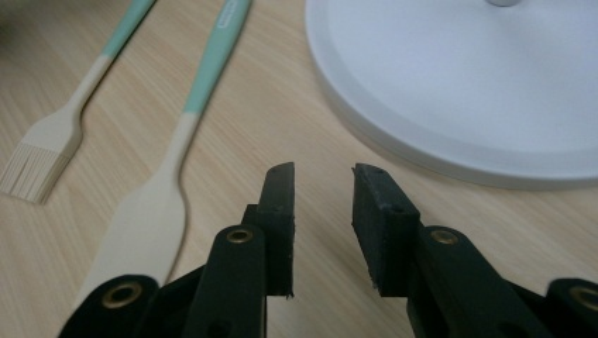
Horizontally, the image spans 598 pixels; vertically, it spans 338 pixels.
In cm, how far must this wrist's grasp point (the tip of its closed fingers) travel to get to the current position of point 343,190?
3.2

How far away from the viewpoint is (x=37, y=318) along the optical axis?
0.141m

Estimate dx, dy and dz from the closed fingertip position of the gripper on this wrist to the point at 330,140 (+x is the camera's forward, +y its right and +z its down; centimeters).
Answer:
(4.1, 0.7, -2.1)

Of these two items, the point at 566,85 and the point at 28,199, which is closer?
the point at 566,85

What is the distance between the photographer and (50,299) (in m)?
0.144

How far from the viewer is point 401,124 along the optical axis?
13.9 cm

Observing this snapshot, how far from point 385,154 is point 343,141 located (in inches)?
0.84

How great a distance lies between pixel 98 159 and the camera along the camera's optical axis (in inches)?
6.73

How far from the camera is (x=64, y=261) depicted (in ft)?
0.492

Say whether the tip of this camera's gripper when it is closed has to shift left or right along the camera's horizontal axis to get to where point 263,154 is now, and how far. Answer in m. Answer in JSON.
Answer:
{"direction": "left", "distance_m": 0.027}

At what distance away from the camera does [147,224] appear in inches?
5.93

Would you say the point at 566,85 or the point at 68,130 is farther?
the point at 68,130

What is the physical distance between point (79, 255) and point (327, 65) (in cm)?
15.6

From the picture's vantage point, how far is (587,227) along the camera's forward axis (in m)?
0.121

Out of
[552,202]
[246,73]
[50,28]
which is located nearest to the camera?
[552,202]

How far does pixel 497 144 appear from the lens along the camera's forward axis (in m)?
0.129

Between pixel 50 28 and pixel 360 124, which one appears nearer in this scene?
pixel 360 124

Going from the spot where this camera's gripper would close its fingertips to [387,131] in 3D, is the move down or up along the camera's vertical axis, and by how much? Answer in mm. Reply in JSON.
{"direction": "up", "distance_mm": 23}

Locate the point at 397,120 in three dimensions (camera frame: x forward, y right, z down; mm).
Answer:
(140, 45, -22)

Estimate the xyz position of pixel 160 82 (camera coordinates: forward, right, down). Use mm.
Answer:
(186, -84, -53)

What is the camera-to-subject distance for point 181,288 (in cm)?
6.6

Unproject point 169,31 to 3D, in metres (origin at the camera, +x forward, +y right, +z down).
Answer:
(0.202, -0.085, -0.091)

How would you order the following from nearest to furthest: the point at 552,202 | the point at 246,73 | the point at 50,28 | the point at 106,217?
the point at 552,202
the point at 106,217
the point at 246,73
the point at 50,28

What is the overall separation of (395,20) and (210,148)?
0.120 metres

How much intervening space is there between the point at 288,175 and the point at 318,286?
0.060 metres

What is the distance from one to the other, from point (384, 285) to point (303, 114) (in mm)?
106

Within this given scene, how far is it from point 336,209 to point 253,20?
13.4 centimetres
